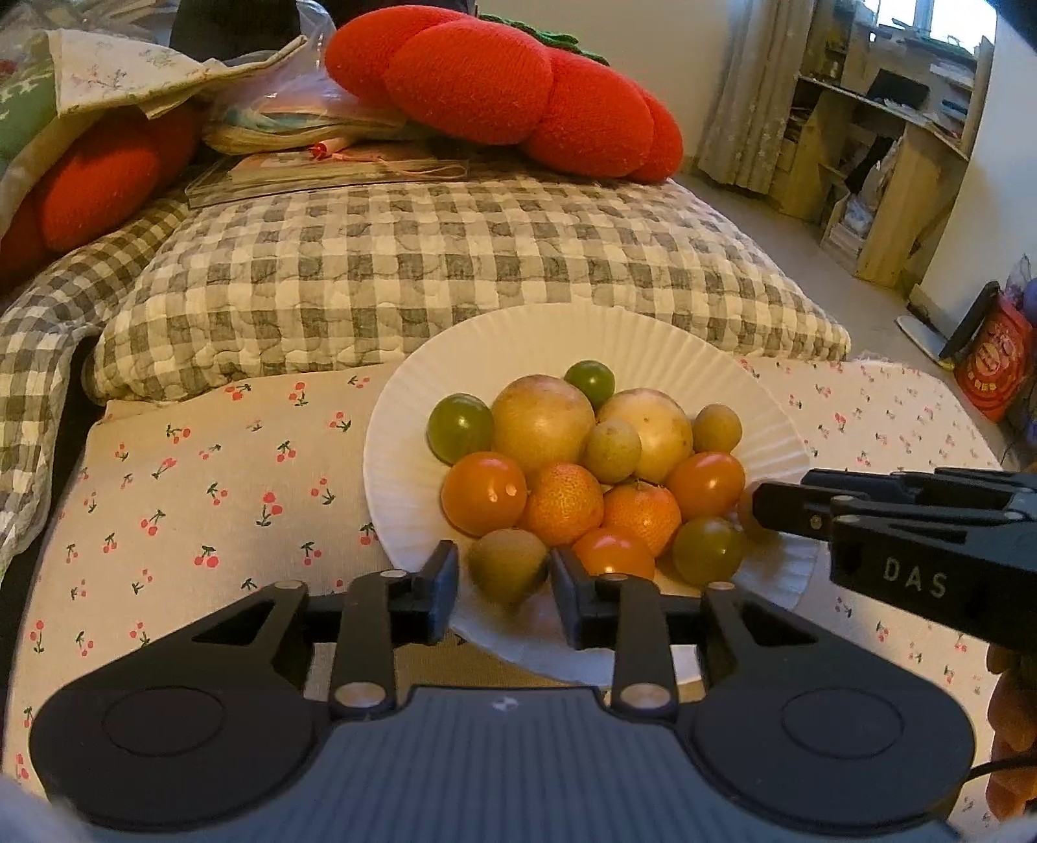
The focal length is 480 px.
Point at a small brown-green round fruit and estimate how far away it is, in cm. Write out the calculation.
Location: (610, 452)
Edge pixels: (599, 482), (625, 421)
Span in the image = √((625 - 599)² + (482 - 421)²) = 66 px
Real span ≈ 2.8 cm
Distance from the camera = focal length × real span / span in the image = 480 × 2.8 / 66 = 20.4 cm
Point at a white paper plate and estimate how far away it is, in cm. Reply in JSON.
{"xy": [484, 352], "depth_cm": 25.3}
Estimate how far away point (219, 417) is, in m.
0.252
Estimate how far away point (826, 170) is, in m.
1.615
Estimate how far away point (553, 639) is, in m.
0.158
